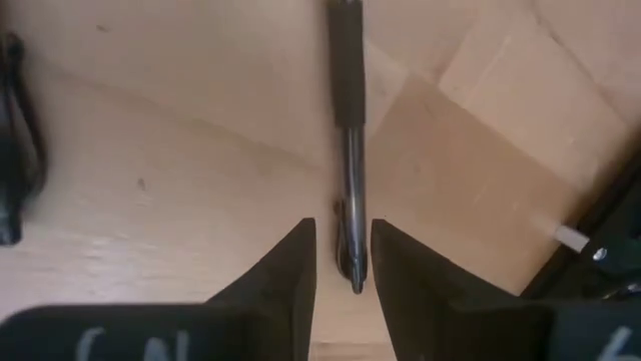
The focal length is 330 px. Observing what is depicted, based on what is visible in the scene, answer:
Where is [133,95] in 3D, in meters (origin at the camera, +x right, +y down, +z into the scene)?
(-0.053, -0.024, 0.093)

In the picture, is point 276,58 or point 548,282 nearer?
point 276,58

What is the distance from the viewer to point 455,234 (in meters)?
0.182

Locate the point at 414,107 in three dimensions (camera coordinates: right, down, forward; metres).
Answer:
(0.038, -0.029, 0.132)

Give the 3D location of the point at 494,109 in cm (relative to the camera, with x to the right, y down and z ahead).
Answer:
(8.0, -3.2, 15.0)

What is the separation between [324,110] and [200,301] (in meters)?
0.093

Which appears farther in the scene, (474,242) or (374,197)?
(474,242)

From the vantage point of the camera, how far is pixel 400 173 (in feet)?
0.476

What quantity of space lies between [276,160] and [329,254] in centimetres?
5.6

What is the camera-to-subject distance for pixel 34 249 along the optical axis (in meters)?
0.101

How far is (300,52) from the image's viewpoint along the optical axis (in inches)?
4.14

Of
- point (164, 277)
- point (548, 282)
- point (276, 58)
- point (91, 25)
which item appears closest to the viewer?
point (91, 25)

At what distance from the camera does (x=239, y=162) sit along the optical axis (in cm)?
11.4

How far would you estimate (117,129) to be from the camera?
0.312 ft

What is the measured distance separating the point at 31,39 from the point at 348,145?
3.73 inches

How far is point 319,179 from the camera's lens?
0.131m

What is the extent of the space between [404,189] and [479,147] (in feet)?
0.143

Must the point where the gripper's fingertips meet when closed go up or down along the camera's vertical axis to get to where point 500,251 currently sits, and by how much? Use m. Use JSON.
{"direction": "down", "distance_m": 0.027}

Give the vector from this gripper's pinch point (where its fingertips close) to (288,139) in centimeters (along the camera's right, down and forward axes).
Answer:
(-2.2, -3.3, 0.8)

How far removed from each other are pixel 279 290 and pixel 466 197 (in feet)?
0.456

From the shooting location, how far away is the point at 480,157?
16.1 centimetres

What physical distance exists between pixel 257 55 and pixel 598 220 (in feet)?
0.790

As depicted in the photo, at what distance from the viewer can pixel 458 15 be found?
0.121m

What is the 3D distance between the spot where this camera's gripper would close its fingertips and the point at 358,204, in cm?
2.7

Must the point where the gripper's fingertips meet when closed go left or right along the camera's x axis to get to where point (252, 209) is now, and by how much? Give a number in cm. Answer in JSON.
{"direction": "left", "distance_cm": 3.6}

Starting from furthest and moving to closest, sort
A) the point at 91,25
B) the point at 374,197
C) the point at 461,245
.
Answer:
1. the point at 461,245
2. the point at 374,197
3. the point at 91,25
